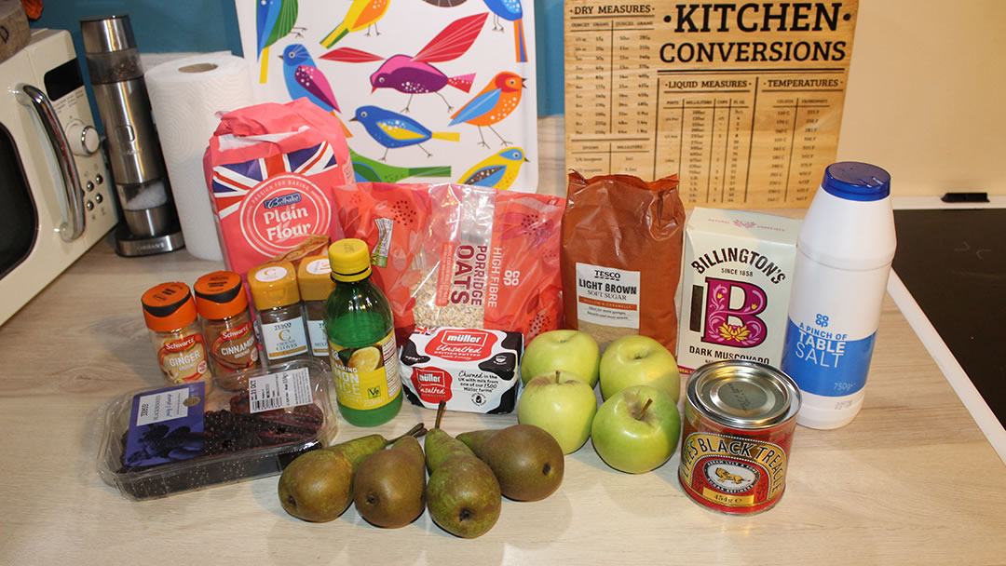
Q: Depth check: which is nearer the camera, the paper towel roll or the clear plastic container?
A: the clear plastic container
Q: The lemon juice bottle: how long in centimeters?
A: 14.3 cm
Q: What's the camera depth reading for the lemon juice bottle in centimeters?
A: 83.1 cm
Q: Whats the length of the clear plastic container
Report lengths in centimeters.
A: 17.9 cm
